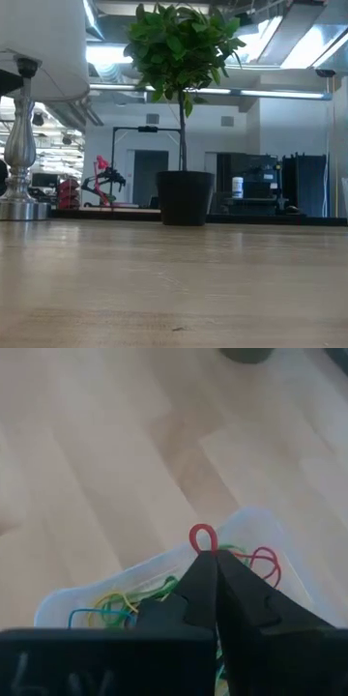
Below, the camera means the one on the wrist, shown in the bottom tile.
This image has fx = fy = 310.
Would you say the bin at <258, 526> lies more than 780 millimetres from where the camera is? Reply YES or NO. NO
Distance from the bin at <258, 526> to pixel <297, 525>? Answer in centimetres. I'd say 4.4 centimetres.
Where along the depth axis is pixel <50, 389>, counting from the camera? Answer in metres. Pixel <50, 389> sits about 0.376 metres away.
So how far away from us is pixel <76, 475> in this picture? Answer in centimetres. About 34.1 centimetres from the camera.
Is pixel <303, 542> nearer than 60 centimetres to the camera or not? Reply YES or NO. YES
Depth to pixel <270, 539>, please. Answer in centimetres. The depth is 33.3 centimetres.
